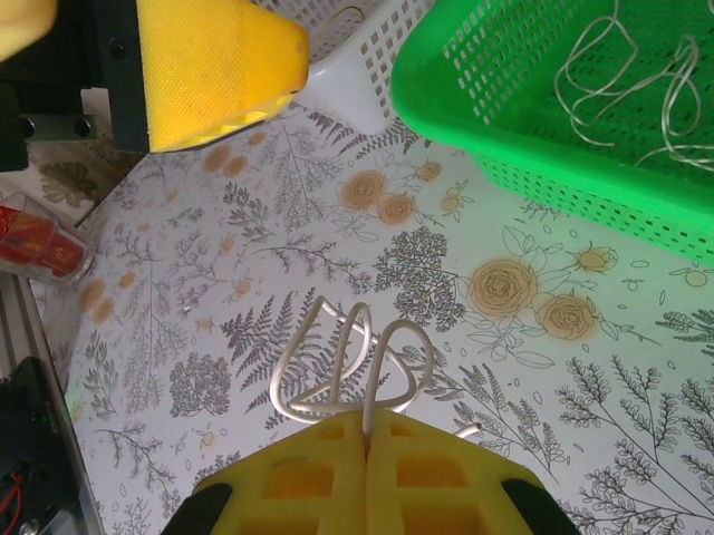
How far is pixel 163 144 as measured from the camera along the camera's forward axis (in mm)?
139

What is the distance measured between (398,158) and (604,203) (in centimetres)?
17.7

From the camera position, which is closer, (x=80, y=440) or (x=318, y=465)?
(x=318, y=465)

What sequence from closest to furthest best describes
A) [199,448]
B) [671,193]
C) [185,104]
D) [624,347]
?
1. [185,104]
2. [671,193]
3. [624,347]
4. [199,448]

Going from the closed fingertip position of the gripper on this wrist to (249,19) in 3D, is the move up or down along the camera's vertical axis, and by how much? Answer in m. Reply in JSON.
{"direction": "up", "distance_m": 0.104}

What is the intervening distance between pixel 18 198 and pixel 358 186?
37.8cm

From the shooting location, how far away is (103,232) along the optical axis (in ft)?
1.727

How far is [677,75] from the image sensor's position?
26.8 centimetres

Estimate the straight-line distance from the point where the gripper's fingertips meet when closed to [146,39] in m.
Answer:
0.127

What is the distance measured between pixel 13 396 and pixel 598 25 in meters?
0.603

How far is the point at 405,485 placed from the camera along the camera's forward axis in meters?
0.066

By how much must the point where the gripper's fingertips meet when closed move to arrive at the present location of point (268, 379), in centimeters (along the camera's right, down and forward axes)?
(-6.7, 4.5, 21.9)

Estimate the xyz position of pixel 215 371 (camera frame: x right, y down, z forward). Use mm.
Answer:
(-112, 82, 339)

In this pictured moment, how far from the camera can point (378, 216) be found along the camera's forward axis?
1.113 ft

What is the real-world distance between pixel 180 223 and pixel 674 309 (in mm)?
430

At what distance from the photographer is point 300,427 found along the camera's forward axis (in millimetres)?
283

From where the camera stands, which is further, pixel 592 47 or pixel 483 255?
pixel 592 47

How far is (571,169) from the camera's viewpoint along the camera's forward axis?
173 millimetres

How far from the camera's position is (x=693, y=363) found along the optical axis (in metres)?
0.206

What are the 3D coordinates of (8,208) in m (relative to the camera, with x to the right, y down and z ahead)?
(-0.378, -0.062, 0.462)

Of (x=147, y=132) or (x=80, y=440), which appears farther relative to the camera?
(x=80, y=440)

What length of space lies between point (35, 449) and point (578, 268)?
443 mm

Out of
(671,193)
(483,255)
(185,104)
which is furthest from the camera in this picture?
(483,255)

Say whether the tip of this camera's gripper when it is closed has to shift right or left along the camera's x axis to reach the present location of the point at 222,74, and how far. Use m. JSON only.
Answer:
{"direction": "left", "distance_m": 0.041}

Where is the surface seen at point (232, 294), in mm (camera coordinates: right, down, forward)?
(-109, 24, 371)

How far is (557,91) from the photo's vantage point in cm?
30.9

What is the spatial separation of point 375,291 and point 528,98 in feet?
0.593
